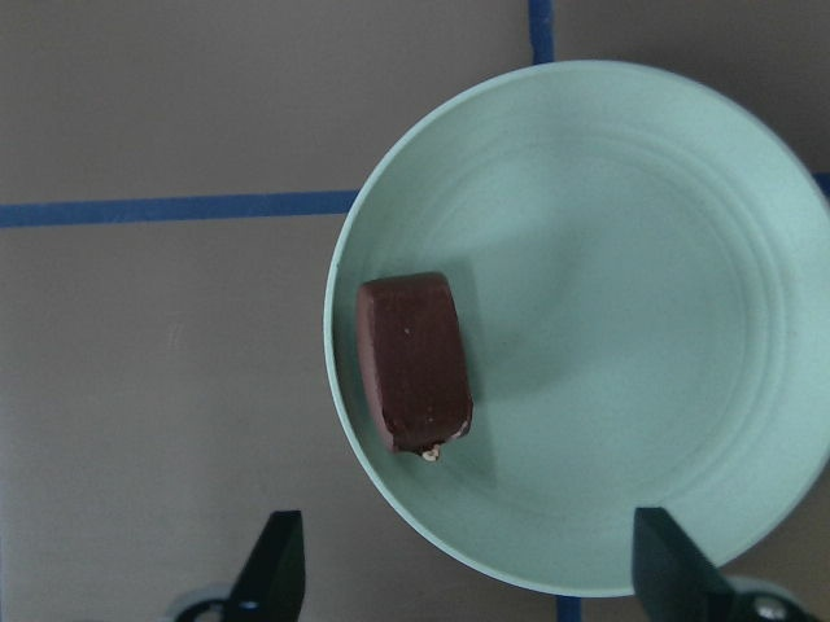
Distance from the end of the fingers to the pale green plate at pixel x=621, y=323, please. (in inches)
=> 4.9 inches away.
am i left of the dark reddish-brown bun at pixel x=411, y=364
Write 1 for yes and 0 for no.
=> 0
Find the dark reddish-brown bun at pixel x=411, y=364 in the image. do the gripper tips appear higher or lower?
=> In the image, the gripper tips appear lower than the dark reddish-brown bun at pixel x=411, y=364.
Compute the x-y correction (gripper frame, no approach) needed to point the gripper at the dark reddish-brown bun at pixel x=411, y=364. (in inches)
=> The gripper should go 0.6 inches left and 1.3 inches up.
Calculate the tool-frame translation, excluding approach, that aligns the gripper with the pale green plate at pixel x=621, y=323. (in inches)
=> To line the gripper up with the pale green plate at pixel x=621, y=323 in its own frame, it should move 2.8 inches right and 1.7 inches up.
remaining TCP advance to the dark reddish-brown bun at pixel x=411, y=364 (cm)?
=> Around 5.4 centimetres forward.
